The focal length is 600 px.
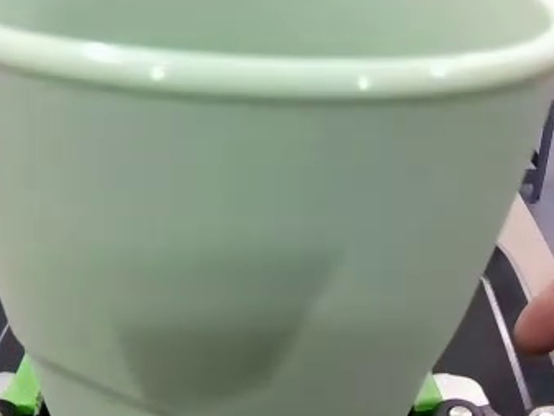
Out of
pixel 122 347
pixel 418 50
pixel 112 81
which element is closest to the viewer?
pixel 112 81

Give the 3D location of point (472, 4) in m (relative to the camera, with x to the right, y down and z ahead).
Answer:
(0.032, -0.032, 0.089)

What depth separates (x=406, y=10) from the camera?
0.099 metres

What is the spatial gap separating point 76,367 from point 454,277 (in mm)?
47

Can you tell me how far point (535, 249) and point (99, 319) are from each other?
0.346 meters

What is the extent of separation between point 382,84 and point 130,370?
0.044 meters

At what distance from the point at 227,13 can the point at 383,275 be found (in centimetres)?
6.9

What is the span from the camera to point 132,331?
62 mm

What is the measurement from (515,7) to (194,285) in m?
0.061

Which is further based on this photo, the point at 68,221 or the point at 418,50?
the point at 418,50

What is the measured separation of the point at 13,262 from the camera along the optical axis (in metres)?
0.064

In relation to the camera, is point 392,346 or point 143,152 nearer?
point 143,152

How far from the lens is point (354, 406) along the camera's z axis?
0.075 meters

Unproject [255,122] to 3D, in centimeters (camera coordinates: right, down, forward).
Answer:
(-0.2, -0.7, 4.6)

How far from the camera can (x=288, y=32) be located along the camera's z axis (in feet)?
0.360

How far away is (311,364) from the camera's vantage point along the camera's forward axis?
6.5 centimetres

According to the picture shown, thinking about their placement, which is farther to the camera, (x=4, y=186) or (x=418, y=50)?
(x=418, y=50)

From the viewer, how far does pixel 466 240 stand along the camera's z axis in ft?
0.207

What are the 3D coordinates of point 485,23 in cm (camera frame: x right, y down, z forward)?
(3.3, -2.8, 8.7)

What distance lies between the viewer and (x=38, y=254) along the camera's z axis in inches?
2.36

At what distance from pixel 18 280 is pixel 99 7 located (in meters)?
0.055

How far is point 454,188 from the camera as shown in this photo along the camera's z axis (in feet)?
0.182

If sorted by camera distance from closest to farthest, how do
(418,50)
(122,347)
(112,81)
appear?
(112,81)
(122,347)
(418,50)
